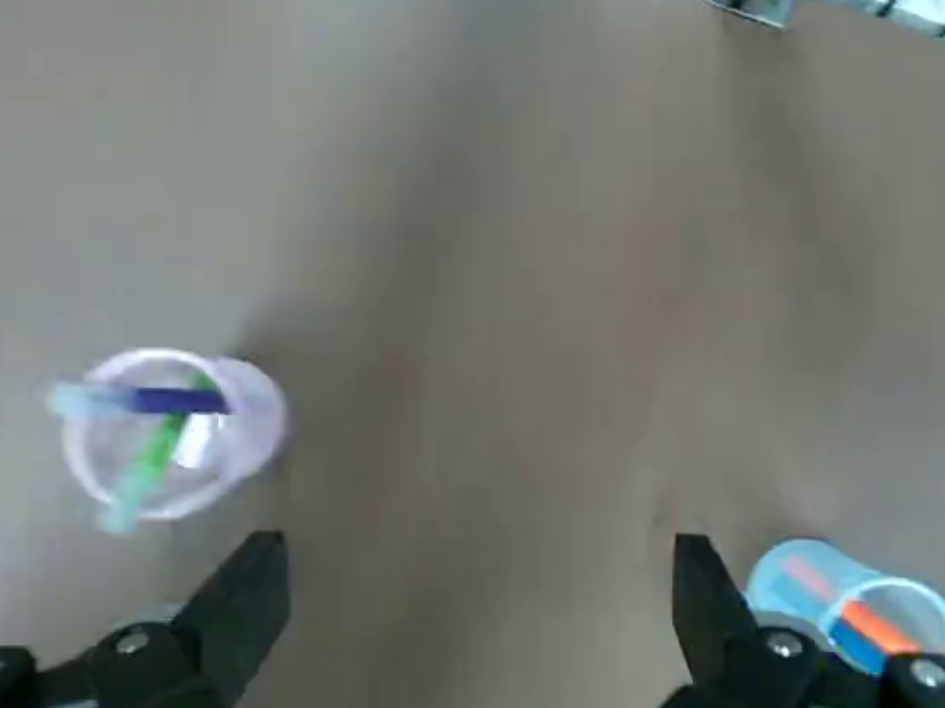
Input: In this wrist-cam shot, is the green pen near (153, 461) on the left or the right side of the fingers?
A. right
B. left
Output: B
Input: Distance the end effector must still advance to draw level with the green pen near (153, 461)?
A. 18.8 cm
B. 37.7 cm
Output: A
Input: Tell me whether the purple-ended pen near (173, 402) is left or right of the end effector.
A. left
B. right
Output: A
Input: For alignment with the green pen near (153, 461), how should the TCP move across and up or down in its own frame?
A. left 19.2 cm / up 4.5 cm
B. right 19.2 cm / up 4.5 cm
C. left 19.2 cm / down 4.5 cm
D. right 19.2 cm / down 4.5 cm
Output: C
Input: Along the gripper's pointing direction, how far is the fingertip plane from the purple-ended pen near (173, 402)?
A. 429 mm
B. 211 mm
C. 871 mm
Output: B
